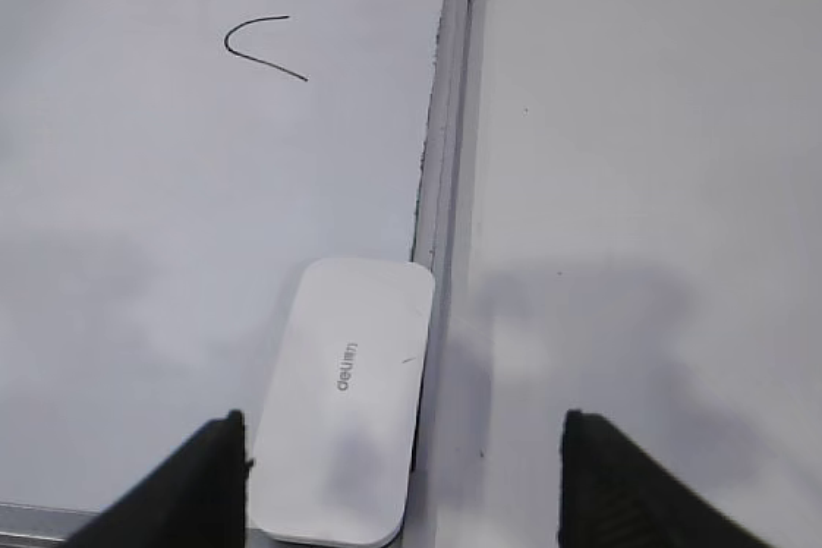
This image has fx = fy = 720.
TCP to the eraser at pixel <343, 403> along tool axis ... 14.8 centimeters
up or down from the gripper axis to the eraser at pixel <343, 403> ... Down
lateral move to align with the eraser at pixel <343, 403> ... Left 2.1 centimeters
